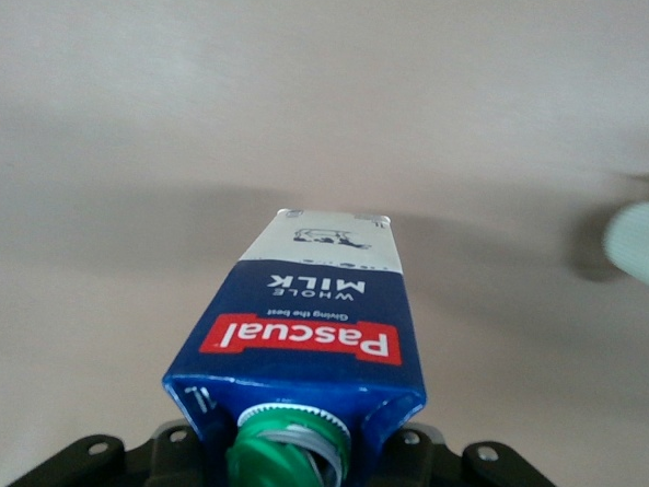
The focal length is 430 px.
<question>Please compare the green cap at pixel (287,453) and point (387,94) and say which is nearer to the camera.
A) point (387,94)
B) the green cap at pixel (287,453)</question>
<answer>B</answer>
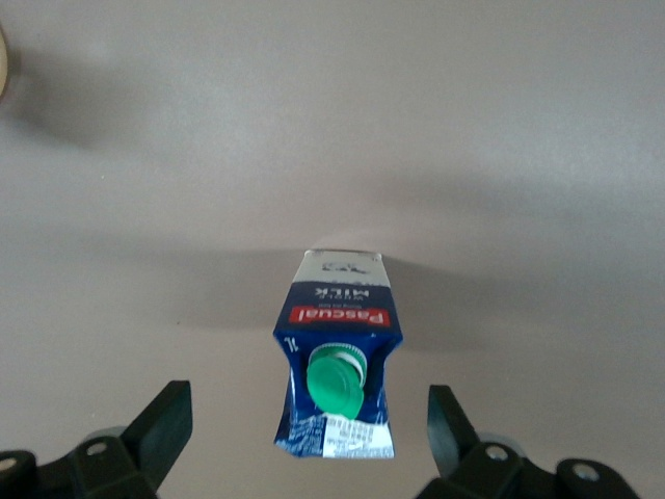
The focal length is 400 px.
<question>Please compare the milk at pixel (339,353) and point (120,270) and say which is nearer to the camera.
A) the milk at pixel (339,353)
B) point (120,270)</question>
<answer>A</answer>
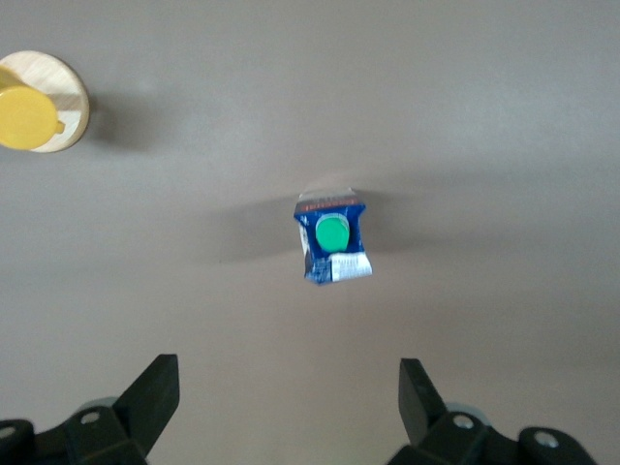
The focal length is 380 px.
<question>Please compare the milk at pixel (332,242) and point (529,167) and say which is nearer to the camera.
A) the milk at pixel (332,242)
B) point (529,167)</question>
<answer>A</answer>
